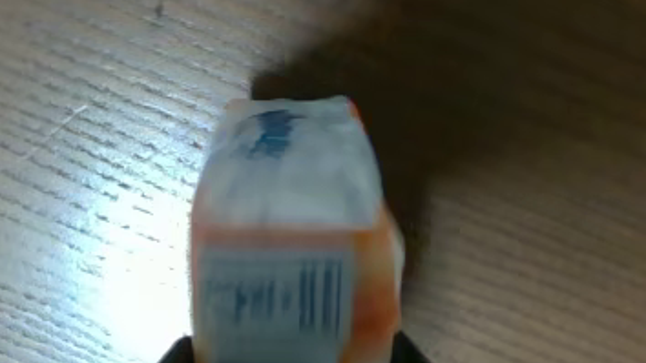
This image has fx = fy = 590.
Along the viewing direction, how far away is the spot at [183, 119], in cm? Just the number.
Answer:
12.2
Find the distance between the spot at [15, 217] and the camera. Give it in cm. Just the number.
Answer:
13.0
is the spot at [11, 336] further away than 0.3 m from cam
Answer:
No
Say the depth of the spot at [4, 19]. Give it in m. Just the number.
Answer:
0.117
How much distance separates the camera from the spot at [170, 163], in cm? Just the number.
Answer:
12.5
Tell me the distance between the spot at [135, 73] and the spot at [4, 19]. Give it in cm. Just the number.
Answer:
3.0
